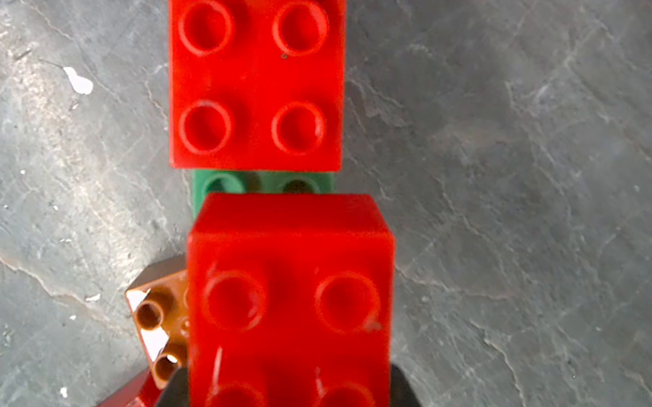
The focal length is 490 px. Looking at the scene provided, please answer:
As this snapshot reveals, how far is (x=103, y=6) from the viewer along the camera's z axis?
15.2 cm

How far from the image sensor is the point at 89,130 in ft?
0.530

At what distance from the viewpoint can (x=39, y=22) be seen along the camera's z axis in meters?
0.153

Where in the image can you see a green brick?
(258,181)

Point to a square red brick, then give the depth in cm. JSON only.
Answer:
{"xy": [255, 64], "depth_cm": 8.1}

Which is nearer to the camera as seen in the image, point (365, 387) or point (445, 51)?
point (365, 387)

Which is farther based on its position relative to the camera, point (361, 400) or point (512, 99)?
point (512, 99)

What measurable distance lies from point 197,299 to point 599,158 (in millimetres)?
147

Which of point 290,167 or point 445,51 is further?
point 445,51

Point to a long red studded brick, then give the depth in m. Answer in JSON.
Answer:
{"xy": [290, 281], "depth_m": 0.074}

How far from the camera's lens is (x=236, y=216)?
7.8 centimetres

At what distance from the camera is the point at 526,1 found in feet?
0.514

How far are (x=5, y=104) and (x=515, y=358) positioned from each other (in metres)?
0.193

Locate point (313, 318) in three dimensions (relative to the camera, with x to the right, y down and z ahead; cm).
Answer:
(-0.2, 1.5, 7.5)

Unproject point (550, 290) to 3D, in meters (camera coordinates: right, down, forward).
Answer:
(0.074, 0.025, 0.178)

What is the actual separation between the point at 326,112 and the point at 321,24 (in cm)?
1.4

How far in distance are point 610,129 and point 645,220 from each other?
31mm

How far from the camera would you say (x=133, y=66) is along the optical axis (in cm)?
15.7

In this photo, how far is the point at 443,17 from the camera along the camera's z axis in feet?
0.514

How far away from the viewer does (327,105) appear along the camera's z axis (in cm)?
8.3
